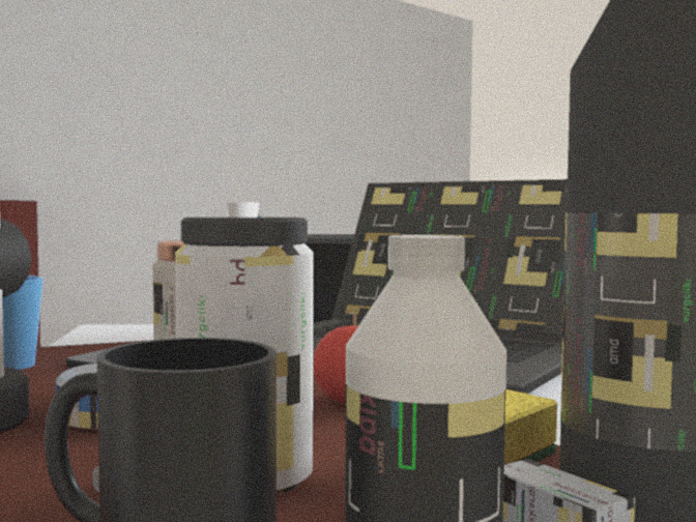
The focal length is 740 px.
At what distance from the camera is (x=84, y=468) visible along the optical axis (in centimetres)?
43.8

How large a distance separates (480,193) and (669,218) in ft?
1.912

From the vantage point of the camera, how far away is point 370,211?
1.014m

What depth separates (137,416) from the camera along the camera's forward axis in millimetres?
263

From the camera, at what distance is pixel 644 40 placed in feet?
1.190

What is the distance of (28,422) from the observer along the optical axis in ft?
1.742

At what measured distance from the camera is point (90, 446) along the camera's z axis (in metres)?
0.478

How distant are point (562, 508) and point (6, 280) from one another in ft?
1.304

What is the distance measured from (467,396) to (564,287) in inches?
6.40

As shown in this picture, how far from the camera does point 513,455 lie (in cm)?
44.1

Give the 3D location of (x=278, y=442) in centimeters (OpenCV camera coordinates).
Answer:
(-3.8, 9.8, 39.5)

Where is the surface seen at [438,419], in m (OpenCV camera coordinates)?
(0.033, 0.058, 0.270)

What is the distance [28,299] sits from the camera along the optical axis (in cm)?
69.9

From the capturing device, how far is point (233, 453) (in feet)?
0.888

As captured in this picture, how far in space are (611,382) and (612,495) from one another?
0.195 feet

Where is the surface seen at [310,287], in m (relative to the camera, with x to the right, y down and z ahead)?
(-0.021, 0.015, 0.412)

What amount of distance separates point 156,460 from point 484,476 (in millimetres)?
121

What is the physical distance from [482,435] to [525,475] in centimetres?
10.3
